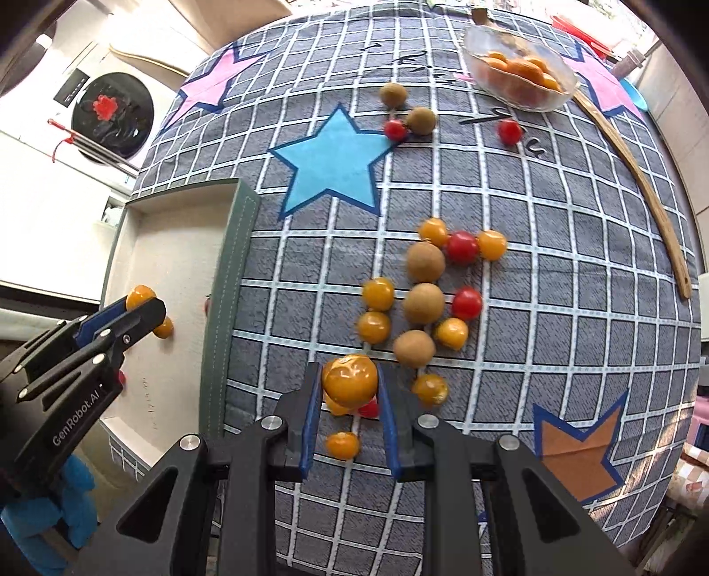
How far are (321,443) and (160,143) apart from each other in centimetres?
46.7

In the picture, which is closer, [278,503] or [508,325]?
[508,325]

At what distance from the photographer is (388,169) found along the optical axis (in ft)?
0.665

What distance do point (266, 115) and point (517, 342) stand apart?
12.93 inches

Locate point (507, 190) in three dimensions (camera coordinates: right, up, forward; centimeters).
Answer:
(12.6, 8.8, 17.6)

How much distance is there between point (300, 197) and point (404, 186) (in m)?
0.088

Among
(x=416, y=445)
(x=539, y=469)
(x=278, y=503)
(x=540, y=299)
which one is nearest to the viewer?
(x=539, y=469)

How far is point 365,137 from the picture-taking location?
0.212 metres

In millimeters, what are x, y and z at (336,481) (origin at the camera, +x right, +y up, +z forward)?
(-9, -139, 179)

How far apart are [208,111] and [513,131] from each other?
15.00 inches

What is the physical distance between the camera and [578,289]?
15.3cm

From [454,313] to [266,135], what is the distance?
25.3 centimetres

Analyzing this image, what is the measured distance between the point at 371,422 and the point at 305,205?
0.584 ft

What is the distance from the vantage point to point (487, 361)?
165 mm

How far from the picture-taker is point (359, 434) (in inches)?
7.13

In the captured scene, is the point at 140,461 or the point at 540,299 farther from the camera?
the point at 140,461

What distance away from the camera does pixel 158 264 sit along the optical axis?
25.3 centimetres

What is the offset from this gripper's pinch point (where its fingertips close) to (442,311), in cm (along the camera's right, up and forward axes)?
(5.8, 3.0, 3.5)

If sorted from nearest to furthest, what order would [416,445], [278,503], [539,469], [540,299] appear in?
[539,469]
[416,445]
[540,299]
[278,503]

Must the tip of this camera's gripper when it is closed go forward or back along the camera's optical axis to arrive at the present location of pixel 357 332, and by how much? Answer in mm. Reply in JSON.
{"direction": "forward", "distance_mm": 48}

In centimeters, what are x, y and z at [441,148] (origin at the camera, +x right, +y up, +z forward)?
(7.9, 12.9, 19.4)

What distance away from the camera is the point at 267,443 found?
66mm

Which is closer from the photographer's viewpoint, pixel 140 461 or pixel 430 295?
pixel 430 295

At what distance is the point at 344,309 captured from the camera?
7.72 inches

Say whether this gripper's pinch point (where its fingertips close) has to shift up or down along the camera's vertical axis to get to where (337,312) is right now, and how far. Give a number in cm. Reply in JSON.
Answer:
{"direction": "up", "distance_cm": 2.9}

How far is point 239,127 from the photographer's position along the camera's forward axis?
255mm

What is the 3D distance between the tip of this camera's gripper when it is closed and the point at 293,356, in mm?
83
